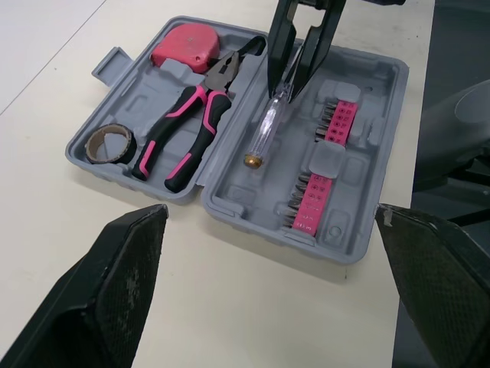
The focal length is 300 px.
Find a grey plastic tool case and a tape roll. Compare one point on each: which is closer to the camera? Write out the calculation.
Grey plastic tool case: at (243, 197), depth: about 22.3 cm
Tape roll: at (97, 137), depth: about 25.5 cm
Depths: 22.3 < 25.5
Closer to the camera: grey plastic tool case
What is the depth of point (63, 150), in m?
0.264
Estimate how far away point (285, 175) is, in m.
0.230
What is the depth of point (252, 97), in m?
0.258
